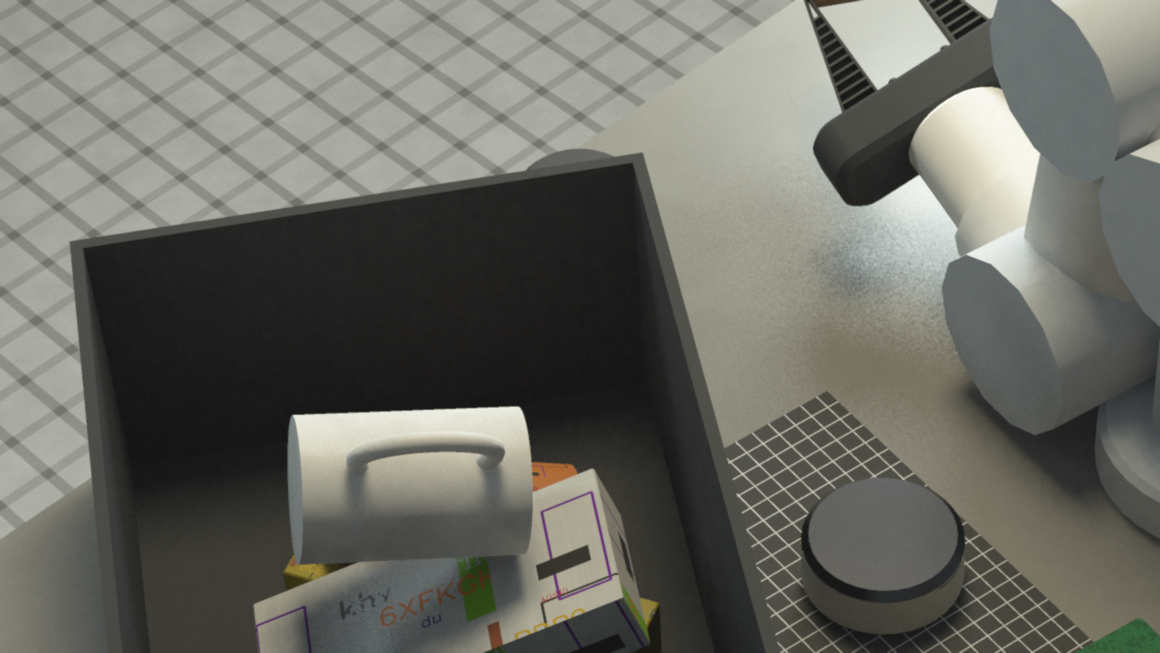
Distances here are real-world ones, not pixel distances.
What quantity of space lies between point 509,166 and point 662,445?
1.455 metres

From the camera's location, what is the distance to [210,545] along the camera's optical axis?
1.806 meters

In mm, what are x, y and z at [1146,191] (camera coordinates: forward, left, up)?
(1650, -277, 66)

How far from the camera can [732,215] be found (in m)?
1.969

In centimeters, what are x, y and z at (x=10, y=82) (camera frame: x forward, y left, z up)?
(339.3, 57.3, 24.5)

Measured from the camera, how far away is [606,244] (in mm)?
1792

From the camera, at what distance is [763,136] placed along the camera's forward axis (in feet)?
6.610

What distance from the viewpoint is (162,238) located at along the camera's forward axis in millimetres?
1735

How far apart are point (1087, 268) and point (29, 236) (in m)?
1.681

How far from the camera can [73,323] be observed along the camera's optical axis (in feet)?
10.325

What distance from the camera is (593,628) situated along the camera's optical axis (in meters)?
1.645

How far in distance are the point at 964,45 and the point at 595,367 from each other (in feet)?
0.897

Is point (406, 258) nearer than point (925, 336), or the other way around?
point (406, 258)

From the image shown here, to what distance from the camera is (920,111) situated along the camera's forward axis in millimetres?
1866

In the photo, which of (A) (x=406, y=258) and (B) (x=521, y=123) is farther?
(B) (x=521, y=123)

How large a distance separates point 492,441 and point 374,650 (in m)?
0.140

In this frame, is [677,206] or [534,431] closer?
[534,431]
